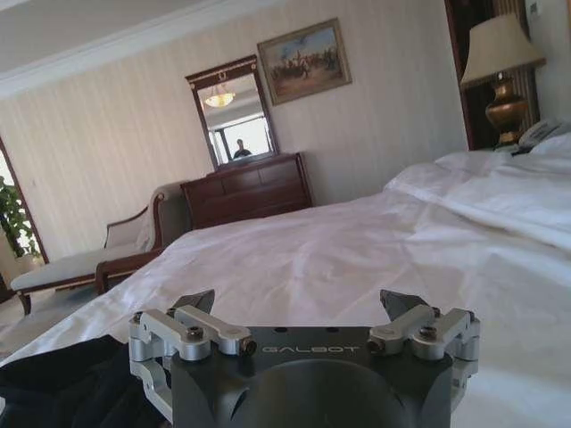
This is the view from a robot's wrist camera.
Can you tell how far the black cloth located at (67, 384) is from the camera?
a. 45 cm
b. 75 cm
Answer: a
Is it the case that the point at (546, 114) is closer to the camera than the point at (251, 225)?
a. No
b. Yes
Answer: a
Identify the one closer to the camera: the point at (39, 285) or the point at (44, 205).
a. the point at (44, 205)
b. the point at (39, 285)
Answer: b
